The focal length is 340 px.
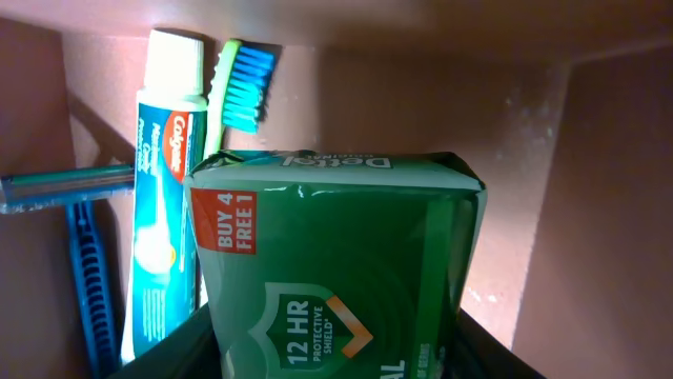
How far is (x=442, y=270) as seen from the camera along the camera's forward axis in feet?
0.200

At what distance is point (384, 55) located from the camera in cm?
11.9

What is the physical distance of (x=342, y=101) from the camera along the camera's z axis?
0.405ft

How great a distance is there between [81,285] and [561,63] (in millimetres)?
197

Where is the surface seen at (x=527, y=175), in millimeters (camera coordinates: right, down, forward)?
(72, -5, 125)

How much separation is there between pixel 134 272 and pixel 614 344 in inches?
6.20

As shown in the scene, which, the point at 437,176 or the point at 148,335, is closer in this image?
the point at 437,176

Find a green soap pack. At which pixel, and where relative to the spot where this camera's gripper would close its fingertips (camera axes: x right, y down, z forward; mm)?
(337,275), offset (1, -19, -33)

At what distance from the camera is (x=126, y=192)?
0.422ft

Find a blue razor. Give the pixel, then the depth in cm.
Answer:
(90, 275), 13.6 cm

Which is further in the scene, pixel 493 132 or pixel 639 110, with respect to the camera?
pixel 493 132

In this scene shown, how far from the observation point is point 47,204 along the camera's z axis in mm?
112

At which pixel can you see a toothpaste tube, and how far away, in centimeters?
(158,211), 12.0 centimeters

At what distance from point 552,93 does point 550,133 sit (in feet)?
0.046

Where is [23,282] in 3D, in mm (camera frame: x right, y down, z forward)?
(-107, 33, 117)

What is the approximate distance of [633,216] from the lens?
90mm

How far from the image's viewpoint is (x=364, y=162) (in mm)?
69

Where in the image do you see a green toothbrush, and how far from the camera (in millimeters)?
(237, 85), 117 millimeters

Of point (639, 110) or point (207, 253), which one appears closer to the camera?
point (207, 253)

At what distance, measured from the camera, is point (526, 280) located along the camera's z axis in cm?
13.4

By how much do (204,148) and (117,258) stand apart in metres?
0.066
